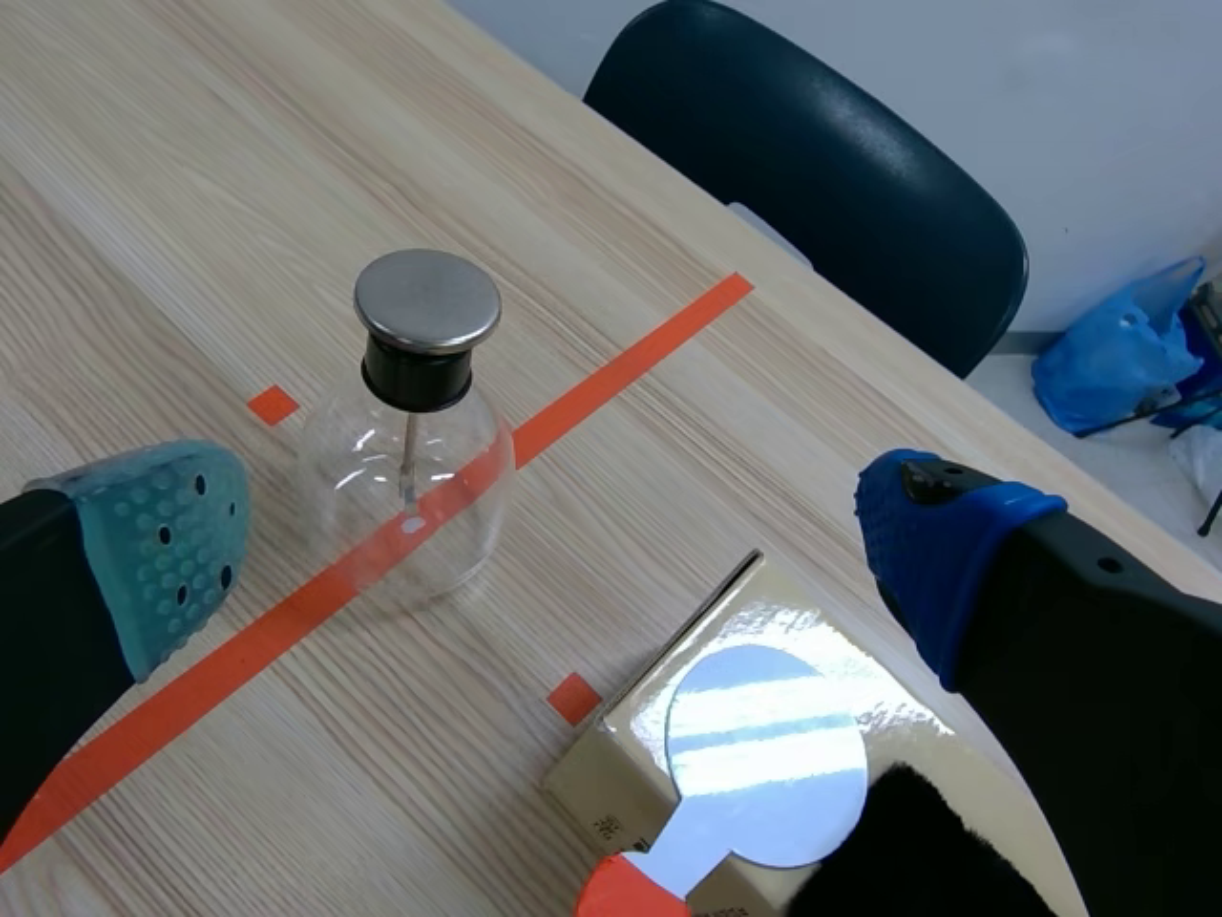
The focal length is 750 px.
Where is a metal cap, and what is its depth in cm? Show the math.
Position in the image: (422, 300)
Endpoints: (354, 302), (499, 302)
Span in pixels = 499 − 354 = 145 px
Physical span ≈ 5.0 cm
Depth = focal length × physical span / span in pixels = 750 × 5.0 / 145 = 25.9 cm
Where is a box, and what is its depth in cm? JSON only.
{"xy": [613, 782], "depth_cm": 25.7}
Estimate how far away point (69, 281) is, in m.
0.409
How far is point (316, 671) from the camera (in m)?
0.328
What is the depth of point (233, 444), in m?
0.379
